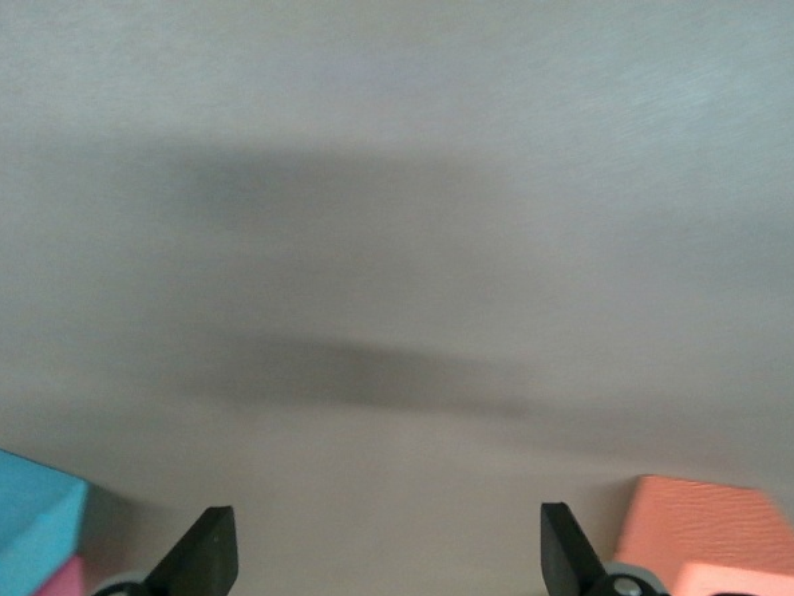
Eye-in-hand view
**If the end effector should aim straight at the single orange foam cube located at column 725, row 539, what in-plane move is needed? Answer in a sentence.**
I'd say 14.6 cm to the right and 4.4 cm down.

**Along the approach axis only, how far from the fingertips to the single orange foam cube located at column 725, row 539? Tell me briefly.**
About 5.9 cm, forward only.

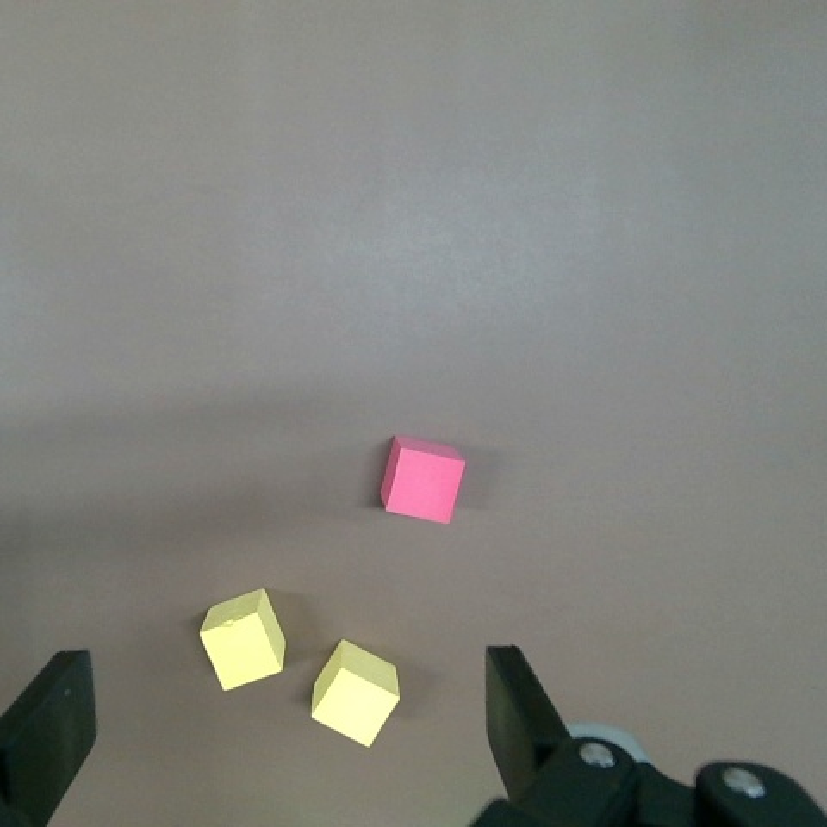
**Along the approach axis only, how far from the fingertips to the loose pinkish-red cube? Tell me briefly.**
About 42.3 cm, forward only.

